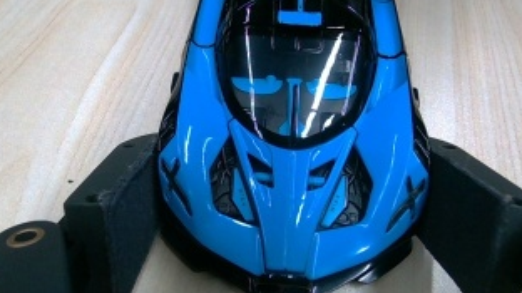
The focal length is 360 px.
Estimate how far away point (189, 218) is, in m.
0.077
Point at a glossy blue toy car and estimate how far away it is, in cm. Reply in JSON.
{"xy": [293, 139], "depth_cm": 8.0}
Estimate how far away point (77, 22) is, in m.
0.143
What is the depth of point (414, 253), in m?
0.097
